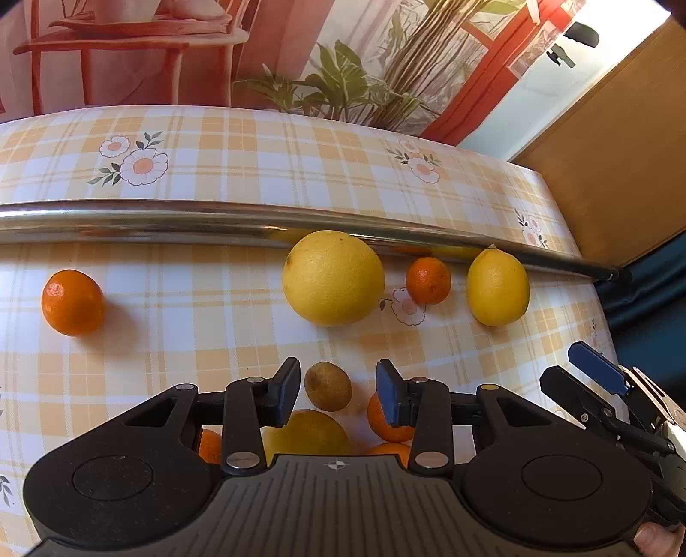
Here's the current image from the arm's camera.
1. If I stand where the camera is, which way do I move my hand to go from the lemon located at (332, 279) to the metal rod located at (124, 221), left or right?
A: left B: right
A
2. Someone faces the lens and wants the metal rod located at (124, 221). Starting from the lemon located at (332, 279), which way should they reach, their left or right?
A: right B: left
A
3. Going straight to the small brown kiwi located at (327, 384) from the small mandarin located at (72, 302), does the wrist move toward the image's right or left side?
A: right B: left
A
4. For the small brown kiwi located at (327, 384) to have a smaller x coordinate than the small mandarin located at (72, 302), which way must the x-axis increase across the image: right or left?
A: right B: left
B
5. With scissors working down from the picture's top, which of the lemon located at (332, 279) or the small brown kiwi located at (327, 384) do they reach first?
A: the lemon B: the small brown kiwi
A
